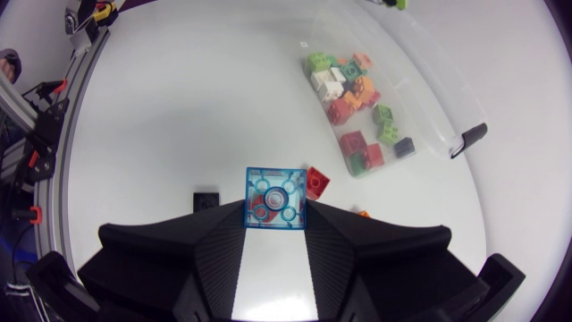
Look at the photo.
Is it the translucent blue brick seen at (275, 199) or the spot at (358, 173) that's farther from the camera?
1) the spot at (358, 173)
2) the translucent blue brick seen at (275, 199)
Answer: 1
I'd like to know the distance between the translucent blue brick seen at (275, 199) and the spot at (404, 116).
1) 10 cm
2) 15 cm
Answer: 2
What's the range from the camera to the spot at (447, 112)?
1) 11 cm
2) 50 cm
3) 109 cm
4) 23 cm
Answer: 4
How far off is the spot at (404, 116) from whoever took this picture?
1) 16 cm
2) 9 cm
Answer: 1
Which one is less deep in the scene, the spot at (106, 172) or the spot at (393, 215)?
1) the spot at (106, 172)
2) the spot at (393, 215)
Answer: 1
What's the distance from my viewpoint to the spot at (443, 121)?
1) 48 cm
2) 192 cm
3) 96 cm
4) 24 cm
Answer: 4
